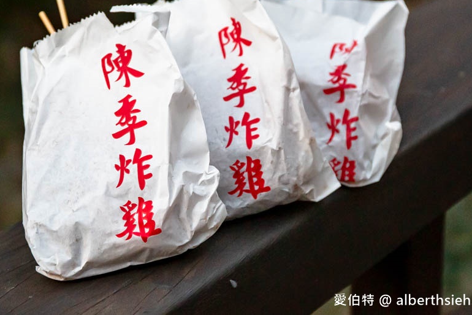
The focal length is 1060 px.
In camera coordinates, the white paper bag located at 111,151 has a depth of 72.8 cm.
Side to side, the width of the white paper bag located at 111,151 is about 12.6 cm.
